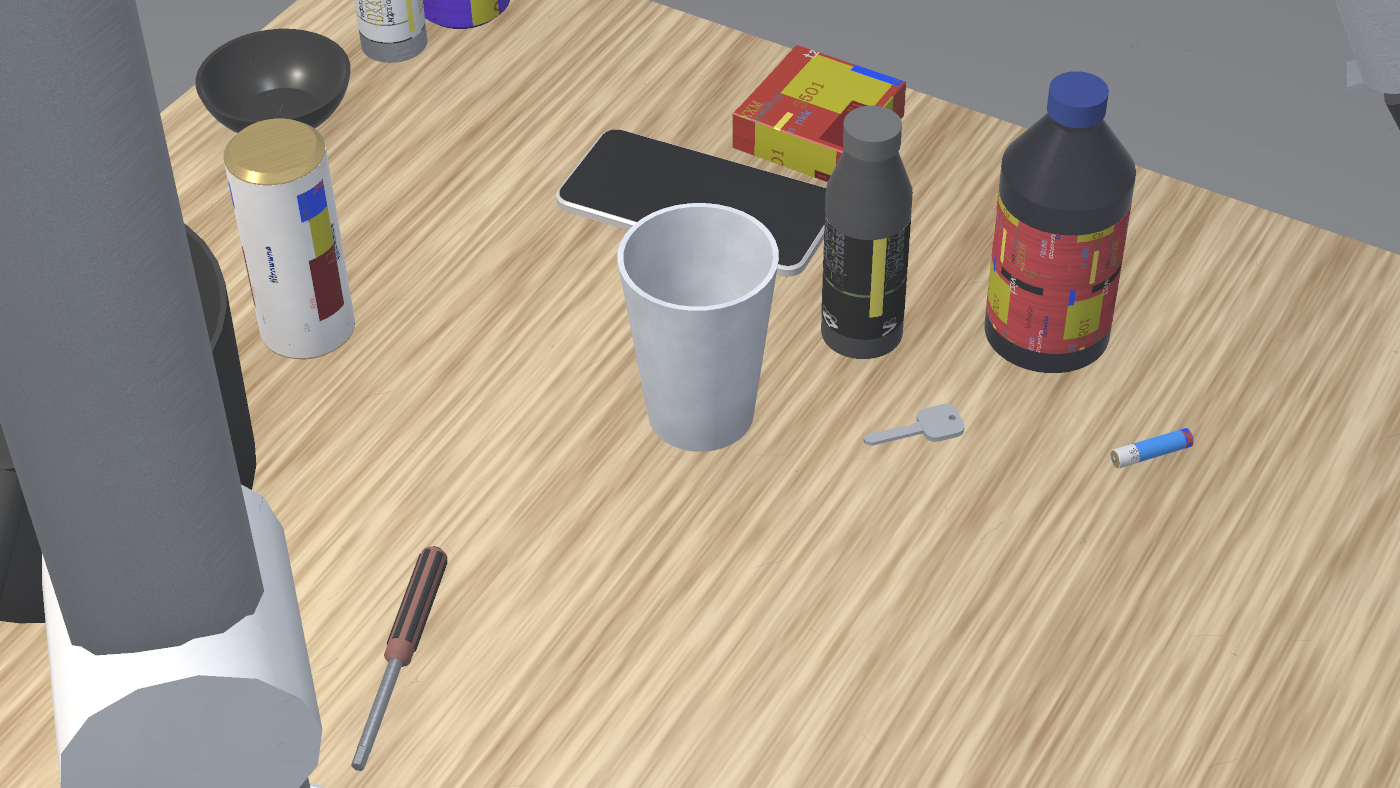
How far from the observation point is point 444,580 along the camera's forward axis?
1.13 meters

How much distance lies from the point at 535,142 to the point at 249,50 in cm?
19.4

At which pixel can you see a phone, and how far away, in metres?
[686, 175], 1.342 metres

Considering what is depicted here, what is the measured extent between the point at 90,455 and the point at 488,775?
37.7cm

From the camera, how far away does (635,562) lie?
3.738ft

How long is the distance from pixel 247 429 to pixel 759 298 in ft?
0.91

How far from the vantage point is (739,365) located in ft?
3.76

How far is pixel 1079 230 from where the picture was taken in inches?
45.58

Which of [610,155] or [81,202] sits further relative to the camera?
[610,155]

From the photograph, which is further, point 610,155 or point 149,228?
point 610,155

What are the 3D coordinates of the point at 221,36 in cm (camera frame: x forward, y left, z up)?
(294.5, 62.9, 47.0)

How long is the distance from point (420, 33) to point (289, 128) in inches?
10.92

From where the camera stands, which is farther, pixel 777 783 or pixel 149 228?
pixel 777 783

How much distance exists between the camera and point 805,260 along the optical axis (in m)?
1.29

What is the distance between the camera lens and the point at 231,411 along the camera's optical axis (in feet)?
3.70

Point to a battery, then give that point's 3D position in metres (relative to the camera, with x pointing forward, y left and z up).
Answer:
[1152,448], at (1.178, -0.238, -0.029)

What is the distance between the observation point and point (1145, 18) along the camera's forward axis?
9.665 feet

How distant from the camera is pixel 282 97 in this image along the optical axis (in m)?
1.41

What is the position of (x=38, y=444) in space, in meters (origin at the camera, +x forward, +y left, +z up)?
(0.721, 0.213, -0.016)
